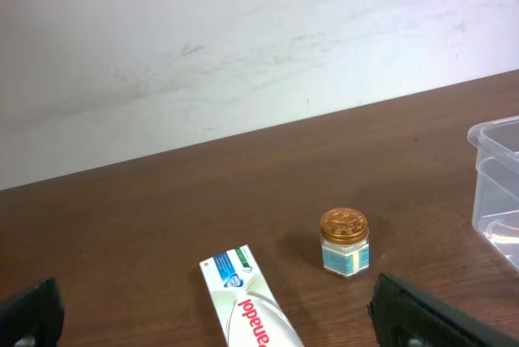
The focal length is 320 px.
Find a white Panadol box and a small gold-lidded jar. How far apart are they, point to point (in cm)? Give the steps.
White Panadol box: pixel (259, 332), depth ~ 23.4 cm
Small gold-lidded jar: pixel (342, 221), depth ~ 27.8 cm
Gap in the image plane ~ 10.8 cm
Depth gap = 27.8 - 23.4 = 4.4 cm
Total distance = sqrt(gap in the image plane**2 + depth gap**2) = sqrt(10.8**2 + 4.4**2) = 11.7 cm
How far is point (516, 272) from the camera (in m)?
0.26
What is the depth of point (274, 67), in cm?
57.3
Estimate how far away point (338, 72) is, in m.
0.58
